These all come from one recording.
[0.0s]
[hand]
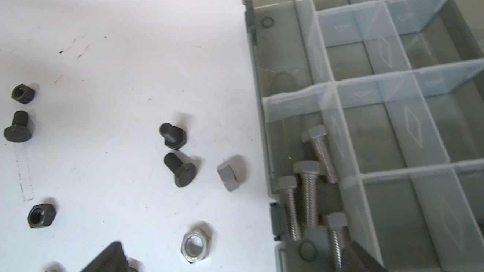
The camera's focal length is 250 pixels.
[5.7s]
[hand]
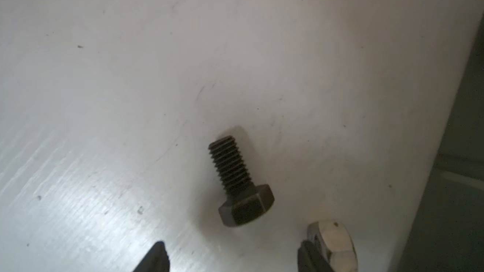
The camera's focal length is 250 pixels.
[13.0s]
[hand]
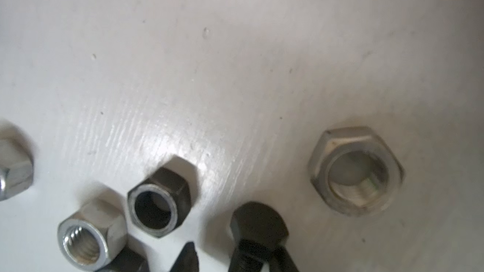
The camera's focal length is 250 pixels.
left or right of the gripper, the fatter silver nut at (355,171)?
right
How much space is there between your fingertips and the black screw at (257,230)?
approximately 0.017 meters
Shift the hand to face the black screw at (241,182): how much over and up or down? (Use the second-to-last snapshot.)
0.004 meters right, 0.016 meters up
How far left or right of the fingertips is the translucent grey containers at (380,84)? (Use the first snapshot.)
0.130 meters right
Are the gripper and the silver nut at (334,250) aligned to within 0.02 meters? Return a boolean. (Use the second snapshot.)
false
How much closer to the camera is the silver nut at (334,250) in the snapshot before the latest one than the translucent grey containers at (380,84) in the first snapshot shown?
0.115 meters
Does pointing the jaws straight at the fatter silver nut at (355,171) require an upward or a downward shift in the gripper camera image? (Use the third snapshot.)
up
